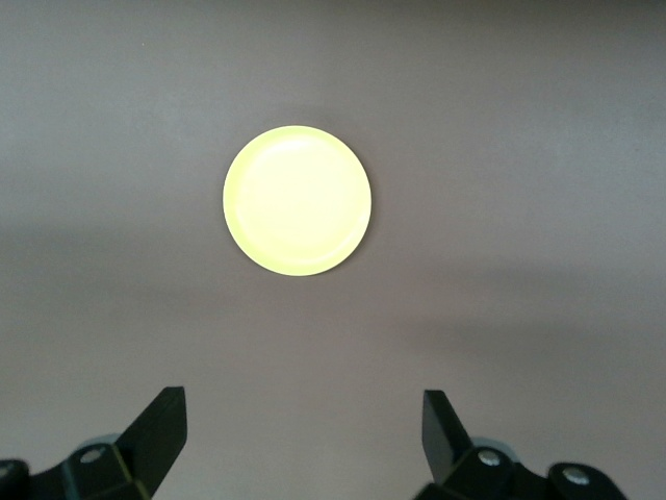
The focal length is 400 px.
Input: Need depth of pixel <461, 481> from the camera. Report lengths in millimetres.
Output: 96mm.
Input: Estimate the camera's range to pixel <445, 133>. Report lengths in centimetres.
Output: 49.2cm.
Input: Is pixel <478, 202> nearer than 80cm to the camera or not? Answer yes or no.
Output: Yes.
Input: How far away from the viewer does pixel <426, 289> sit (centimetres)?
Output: 52.5cm.
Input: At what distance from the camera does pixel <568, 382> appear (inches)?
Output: 20.9in.
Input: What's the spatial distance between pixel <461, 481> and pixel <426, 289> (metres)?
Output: 0.438m.
